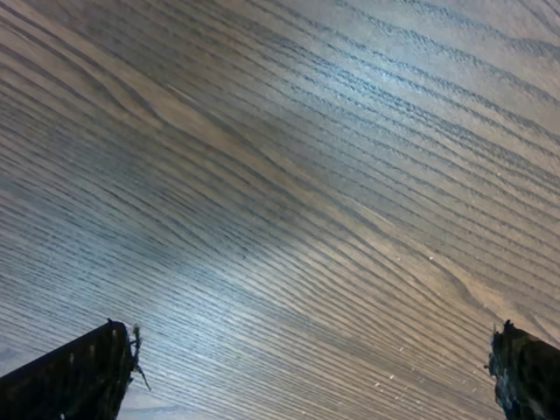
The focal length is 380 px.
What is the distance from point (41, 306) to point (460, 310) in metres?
0.23

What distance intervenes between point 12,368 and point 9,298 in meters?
0.04

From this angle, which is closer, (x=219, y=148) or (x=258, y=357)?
(x=219, y=148)

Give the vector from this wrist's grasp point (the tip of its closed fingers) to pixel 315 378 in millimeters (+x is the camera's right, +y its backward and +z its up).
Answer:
(14, -141, -72)

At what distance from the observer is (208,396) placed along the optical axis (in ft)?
0.77

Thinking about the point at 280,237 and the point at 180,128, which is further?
the point at 280,237

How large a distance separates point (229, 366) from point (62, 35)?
0.19 metres

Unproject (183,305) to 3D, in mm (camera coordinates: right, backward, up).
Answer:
(-51, -211, -51)

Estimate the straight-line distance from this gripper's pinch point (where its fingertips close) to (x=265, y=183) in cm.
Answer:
10.6

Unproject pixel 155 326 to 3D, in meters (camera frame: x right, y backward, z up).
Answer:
(-0.067, -0.215, -0.064)

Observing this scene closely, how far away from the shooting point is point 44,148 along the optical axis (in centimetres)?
17.8

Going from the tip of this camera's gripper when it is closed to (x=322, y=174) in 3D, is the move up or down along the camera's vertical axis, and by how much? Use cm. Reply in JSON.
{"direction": "up", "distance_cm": 5.2}

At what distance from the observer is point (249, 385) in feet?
0.77

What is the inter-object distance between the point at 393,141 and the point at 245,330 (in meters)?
0.13

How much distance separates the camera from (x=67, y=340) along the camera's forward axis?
215 mm

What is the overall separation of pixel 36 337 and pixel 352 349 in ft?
0.57

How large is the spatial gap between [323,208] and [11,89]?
5.73 inches

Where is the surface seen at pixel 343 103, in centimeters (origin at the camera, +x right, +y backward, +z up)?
(3.0, -17.6, 5.0)

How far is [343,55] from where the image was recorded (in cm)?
16.9

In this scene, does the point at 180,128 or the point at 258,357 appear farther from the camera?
the point at 258,357

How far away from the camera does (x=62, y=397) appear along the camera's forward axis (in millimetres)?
77

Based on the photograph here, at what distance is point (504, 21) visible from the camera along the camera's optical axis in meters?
0.17

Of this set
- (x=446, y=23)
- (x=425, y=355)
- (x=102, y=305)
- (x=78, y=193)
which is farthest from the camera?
(x=425, y=355)

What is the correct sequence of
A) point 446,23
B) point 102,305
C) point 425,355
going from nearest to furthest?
point 446,23 → point 102,305 → point 425,355

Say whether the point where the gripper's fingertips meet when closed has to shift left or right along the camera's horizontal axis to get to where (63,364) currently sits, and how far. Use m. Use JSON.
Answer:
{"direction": "left", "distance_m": 0.050}

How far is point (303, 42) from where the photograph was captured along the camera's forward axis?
166 millimetres

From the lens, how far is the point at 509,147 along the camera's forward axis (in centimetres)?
18.7
